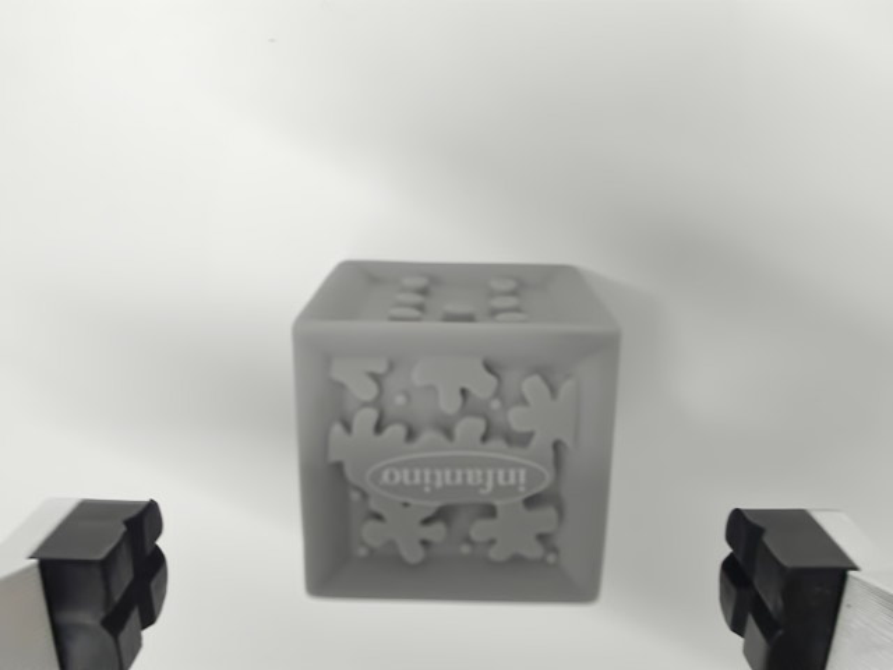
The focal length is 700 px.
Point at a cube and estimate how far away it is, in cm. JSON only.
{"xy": [456, 383], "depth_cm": 12.1}
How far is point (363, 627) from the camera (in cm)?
19.7
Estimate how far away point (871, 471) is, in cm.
18.2
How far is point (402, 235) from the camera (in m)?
0.167
